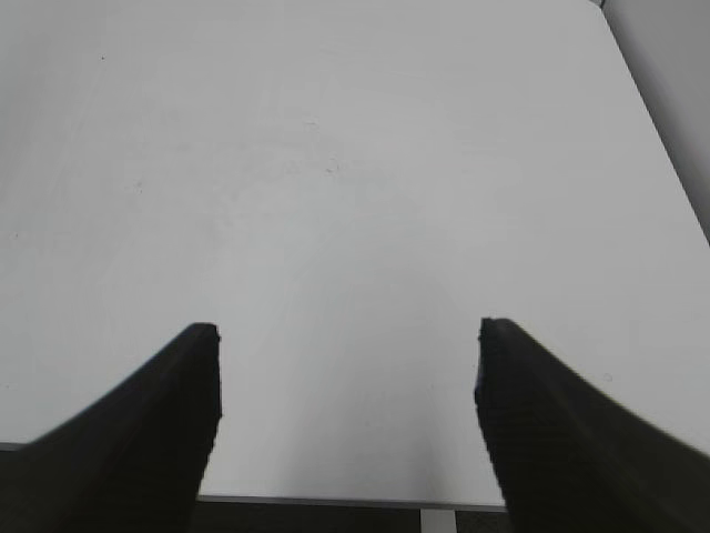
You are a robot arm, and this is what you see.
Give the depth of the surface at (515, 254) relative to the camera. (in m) 0.419 metres.
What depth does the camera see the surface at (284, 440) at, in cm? 32.2 centimetres.
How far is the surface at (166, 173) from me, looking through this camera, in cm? 43.3 centimetres.
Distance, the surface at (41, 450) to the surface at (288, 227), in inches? 13.5 inches.
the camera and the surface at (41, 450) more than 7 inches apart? No.
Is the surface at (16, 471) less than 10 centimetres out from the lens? Yes.
